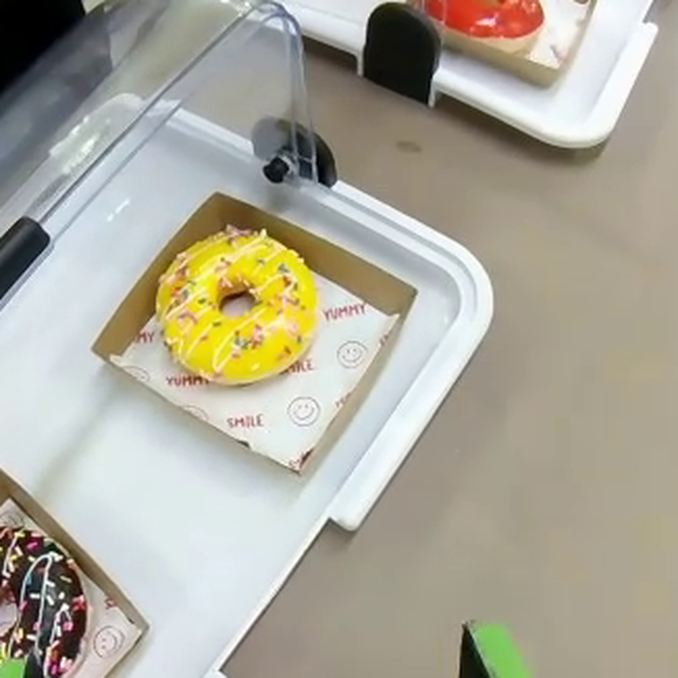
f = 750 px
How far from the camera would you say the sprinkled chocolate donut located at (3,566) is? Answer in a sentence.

Seen from the camera, the sprinkled chocolate donut located at (3,566) lies at a depth of 0.375 metres.

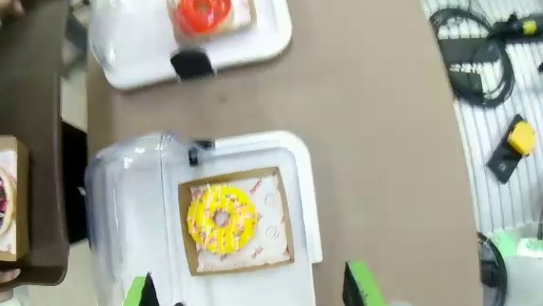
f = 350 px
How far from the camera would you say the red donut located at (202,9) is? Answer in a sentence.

Seen from the camera, the red donut located at (202,9) lies at a depth of 0.496 metres.

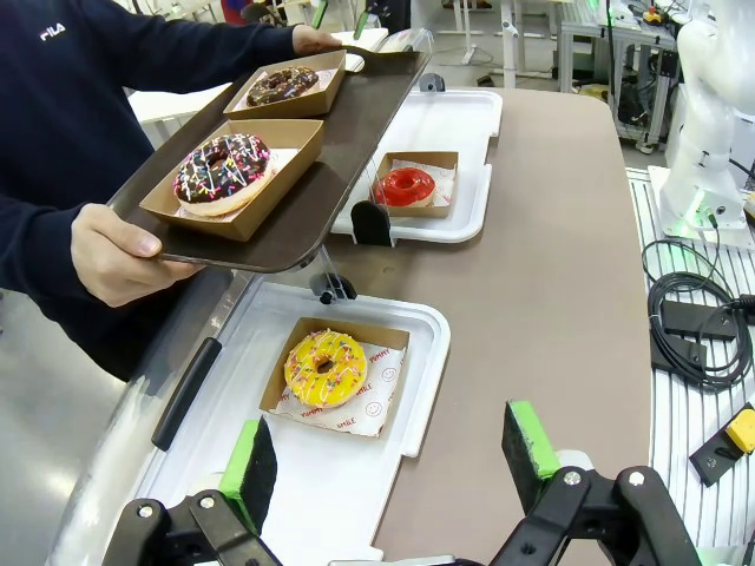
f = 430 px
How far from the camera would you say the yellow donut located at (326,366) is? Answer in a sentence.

Seen from the camera, the yellow donut located at (326,366) lies at a depth of 0.476 metres.

